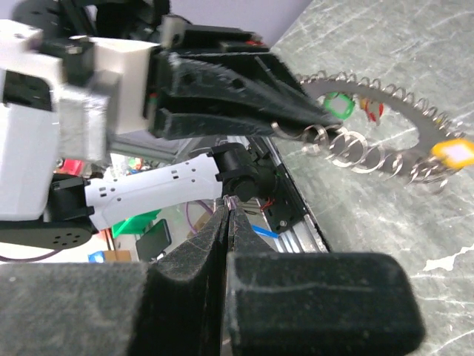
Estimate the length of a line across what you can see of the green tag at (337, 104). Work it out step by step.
Real size ~ 3.0 cm
Edge pixels: (324, 98), (352, 111)
Apparent size = sqrt((352 - 324)**2 + (111 - 98)**2) = 31 px
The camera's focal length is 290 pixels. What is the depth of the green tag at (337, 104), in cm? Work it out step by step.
Distance from the camera = focal length * real size / apparent size = 290 * 3.0 / 31 = 28.1 cm
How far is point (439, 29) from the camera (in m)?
0.413
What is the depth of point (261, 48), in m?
0.219
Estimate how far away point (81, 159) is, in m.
0.157
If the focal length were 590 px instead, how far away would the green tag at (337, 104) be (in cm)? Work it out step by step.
Distance from the camera = focal length * real size / apparent size = 590 * 3.0 / 31 = 57.1 cm
